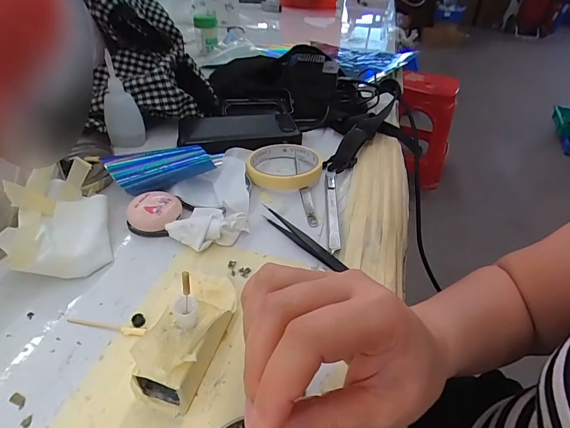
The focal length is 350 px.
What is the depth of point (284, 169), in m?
0.401
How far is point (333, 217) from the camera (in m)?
0.363
